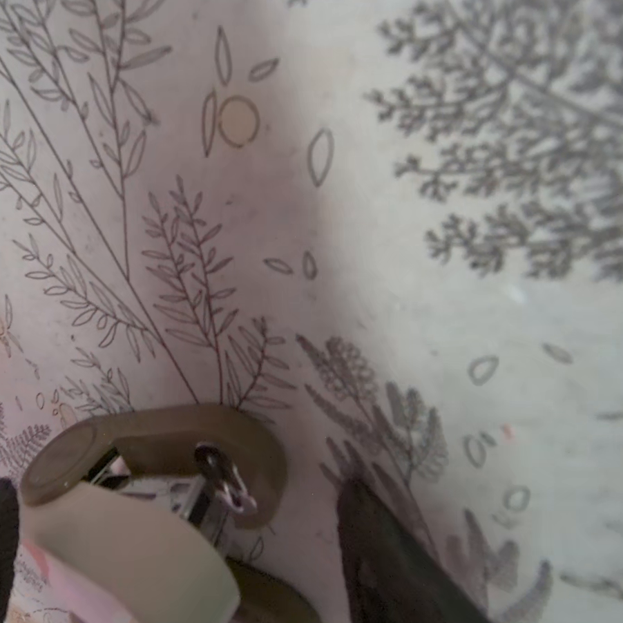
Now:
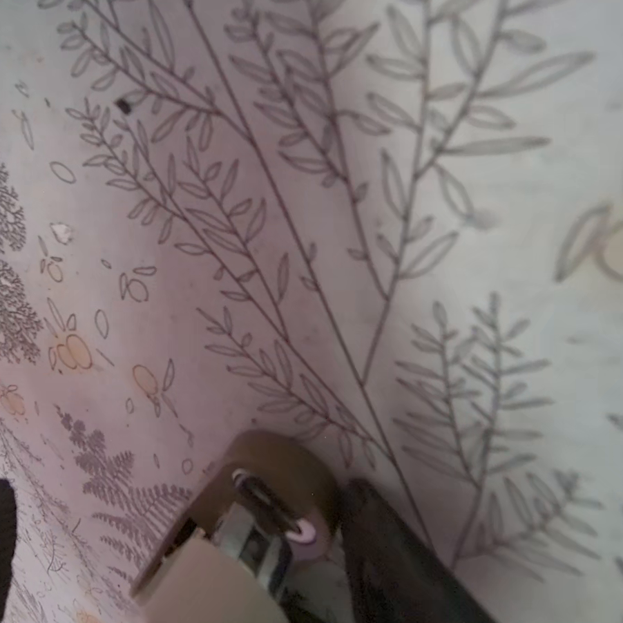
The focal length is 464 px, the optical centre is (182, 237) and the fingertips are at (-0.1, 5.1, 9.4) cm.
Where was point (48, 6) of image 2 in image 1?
out of view
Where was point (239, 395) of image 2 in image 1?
[57, 315]
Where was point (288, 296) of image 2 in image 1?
[65, 212]
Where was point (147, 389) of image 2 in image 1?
out of view
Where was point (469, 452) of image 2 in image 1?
[202, 319]
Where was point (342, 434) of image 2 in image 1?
[128, 330]
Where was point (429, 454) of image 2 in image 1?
[182, 329]
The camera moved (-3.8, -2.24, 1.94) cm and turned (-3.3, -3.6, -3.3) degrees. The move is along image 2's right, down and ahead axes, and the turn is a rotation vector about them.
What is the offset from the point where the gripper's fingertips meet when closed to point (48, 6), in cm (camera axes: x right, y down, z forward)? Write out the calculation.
Same point in image 1: out of view, so can't triangulate
Estimated depth ≈ 8.8 cm
Right of the camera ≈ -2.5 cm
Down from the camera ≈ -4.1 cm
From the fingertips = (right, down, depth) - fingertips = (-2.5, -4.1, 8.8) - (-0.1, 5.1, 9.4) = (-2.4, -9.2, -0.6) cm
Between the fingers? no
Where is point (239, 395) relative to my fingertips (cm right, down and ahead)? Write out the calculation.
Same point in image 1: (57, 315)
Lens distortion: small
With the camera's turn undone = (57, 315) rotated by (3.3, 3.6, 3.3) degrees = (85, 280)
Disparity in x = 85 - 239 = -154 px
Pixels from centre = 85 - 182 = -97 px
Depth = (focal length * move right - pixels from centre * move ahead) / disparity = (464 * (-3.8) - (-97) * 1.94) / (-154) = (-1763.2 - (-188.18)) / (-154) = -1575.02 / (-154) = 10.2 cm
Right of the camera ≈ 1.3 cm
Down from the camera ≈ 3.2 cm
From the fingertips = (right, down, depth) - fingertips = (1.3, 3.2, 10.2) - (-0.1, 5.1, 9.4) = (1.4, -1.9, 0.8) cm
Between the fingers? no
